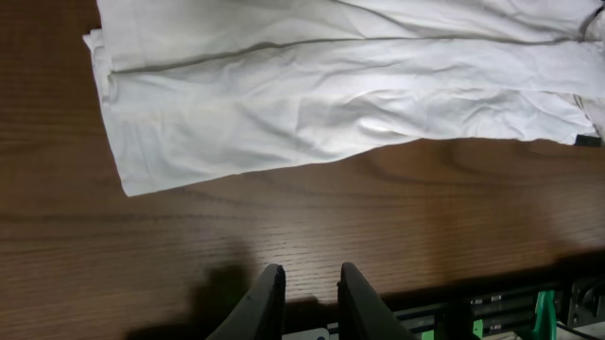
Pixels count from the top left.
From the lens, the surface at (547, 129) is about 32.9 centimetres away.
From the lens, the surface at (294, 185) is about 30.2 centimetres away.
From the lens, the surface at (135, 103) is about 23.6 centimetres away.
From the lens, the surface at (308, 265) is about 32.1 centimetres away.
From the lens, the surface at (233, 58) is about 24.8 centimetres away.
From the lens, the surface at (57, 75) is about 24.7 centimetres away.
From the viewpoint of this photo, the surface at (407, 214) is 33.2 centimetres away.
A straight line from the surface at (407, 214) to the surface at (57, 75) would be 34.8 centimetres long.
